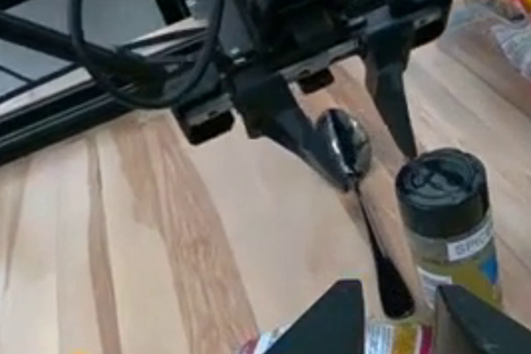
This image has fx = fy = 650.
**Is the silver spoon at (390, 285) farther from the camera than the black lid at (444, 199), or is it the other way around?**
the silver spoon

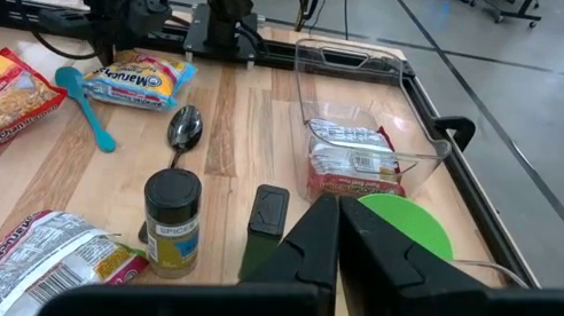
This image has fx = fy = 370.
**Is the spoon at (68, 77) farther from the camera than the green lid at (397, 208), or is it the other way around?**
the spoon

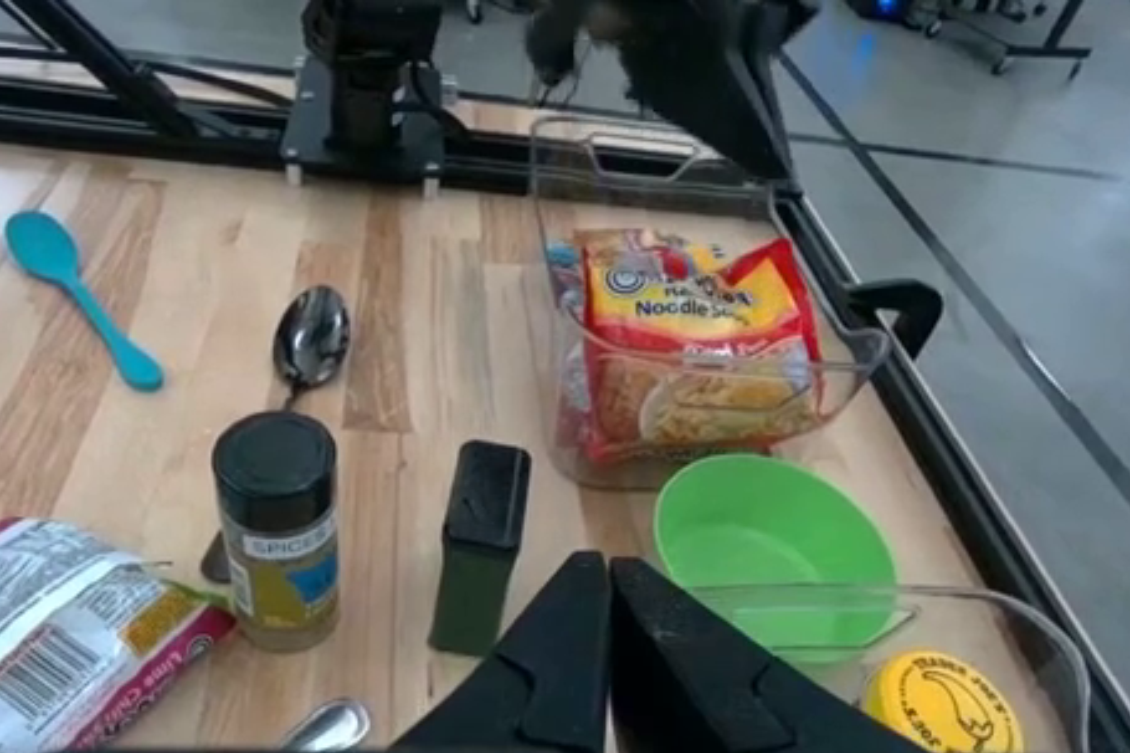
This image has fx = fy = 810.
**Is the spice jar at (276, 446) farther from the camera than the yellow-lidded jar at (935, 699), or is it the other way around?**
the spice jar

